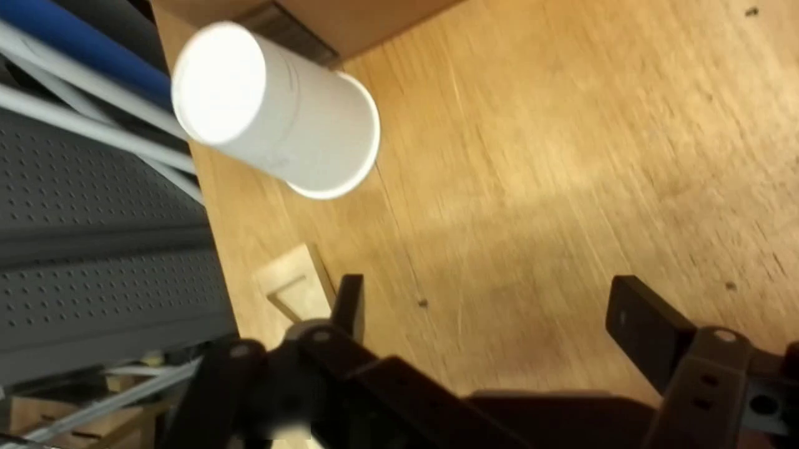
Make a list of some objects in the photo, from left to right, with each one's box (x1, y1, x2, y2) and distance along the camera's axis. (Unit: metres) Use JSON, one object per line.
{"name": "gray perforated metal panel", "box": [0, 110, 235, 385], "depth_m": 0.911}
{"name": "white metal pole", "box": [0, 84, 196, 173], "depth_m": 0.717}
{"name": "white metal pole", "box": [0, 359, 200, 449], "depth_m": 1.331}
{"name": "brown cardboard box", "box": [9, 397, 154, 449], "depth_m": 1.459}
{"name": "white paper cup", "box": [172, 22, 380, 199], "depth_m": 0.226}
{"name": "light wooden block", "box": [255, 244, 335, 449], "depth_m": 0.324}

